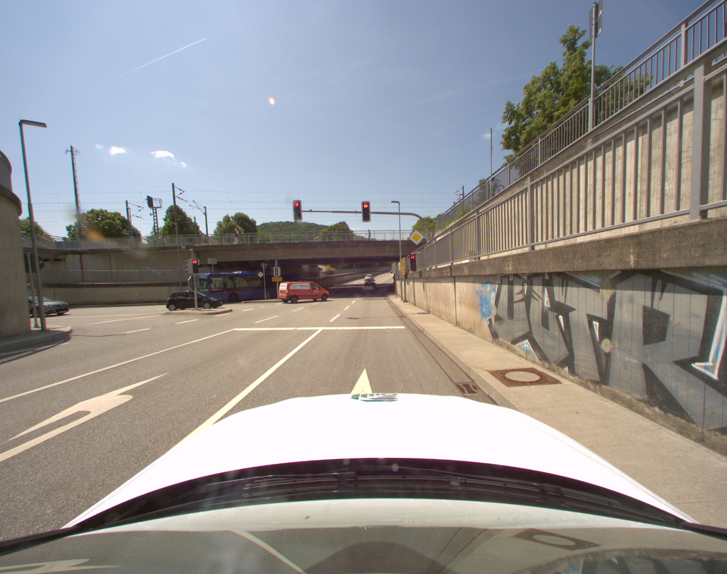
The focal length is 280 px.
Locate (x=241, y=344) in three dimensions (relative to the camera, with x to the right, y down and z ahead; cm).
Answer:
(-329, 154, 776)

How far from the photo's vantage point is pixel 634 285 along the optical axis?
2.78 meters

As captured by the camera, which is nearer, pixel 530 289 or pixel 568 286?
pixel 568 286

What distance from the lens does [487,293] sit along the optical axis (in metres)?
6.50

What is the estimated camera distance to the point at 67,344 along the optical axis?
8.48 metres

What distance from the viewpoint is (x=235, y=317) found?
15176 millimetres

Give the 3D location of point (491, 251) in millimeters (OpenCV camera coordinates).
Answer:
(2883, -774, 6265)

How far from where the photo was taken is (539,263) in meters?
4.23

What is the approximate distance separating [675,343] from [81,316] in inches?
1182

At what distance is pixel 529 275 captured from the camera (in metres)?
4.66

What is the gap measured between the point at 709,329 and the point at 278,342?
7.74 meters

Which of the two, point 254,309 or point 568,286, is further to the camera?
point 254,309

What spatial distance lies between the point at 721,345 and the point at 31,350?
12.8m

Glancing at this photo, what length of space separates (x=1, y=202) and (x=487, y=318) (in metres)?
15.4

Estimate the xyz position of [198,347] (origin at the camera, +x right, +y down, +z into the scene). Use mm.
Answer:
(-4351, 1566, 7598)

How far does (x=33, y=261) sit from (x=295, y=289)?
50.0ft

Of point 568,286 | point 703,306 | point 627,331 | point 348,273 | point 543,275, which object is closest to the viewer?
point 703,306

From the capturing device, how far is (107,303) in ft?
95.9

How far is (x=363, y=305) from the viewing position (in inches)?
837

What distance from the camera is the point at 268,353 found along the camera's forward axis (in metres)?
6.71

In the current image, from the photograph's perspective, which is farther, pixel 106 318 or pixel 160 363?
pixel 106 318

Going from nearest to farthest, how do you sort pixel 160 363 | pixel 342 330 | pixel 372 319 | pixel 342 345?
1. pixel 160 363
2. pixel 342 345
3. pixel 342 330
4. pixel 372 319

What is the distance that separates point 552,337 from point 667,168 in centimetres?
245
